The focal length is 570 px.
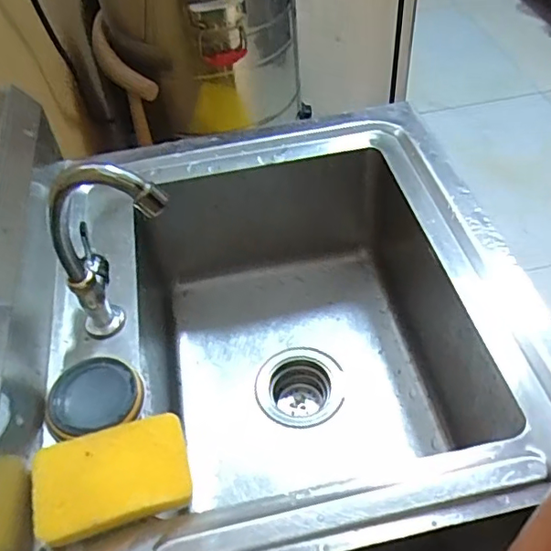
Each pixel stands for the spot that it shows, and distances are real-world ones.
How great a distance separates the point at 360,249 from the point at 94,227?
37.7 centimetres

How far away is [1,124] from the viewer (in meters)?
0.584

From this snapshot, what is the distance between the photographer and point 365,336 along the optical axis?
0.750 meters

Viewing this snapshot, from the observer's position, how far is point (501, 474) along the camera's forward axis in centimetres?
43.0

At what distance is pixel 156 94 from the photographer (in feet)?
3.379

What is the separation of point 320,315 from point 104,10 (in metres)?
0.707

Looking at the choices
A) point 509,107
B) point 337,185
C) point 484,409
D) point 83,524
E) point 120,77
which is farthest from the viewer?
point 509,107

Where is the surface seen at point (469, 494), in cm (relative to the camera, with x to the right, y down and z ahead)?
(14.4, 16.2, 42.4)

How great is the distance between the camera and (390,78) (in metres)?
1.713

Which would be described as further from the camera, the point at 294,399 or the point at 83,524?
the point at 294,399

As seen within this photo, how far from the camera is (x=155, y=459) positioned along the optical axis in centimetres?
43.5

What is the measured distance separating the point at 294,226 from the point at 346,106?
1.082m

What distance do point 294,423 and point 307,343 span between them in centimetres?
11.5

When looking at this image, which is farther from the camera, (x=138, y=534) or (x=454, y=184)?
(x=454, y=184)

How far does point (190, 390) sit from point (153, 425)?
0.849ft

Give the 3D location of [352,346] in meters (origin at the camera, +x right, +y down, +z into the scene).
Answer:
(0.101, 0.093, 0.749)

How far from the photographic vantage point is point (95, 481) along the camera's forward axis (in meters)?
0.421

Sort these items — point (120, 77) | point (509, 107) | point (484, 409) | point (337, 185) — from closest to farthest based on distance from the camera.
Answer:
point (484, 409) < point (337, 185) < point (120, 77) < point (509, 107)

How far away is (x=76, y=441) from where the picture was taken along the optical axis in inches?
17.53

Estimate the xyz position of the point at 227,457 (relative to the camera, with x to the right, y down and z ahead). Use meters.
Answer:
(-0.056, 0.209, 0.657)

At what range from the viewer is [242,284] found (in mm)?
827

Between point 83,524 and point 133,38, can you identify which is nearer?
point 83,524

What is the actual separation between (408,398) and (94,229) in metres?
0.418
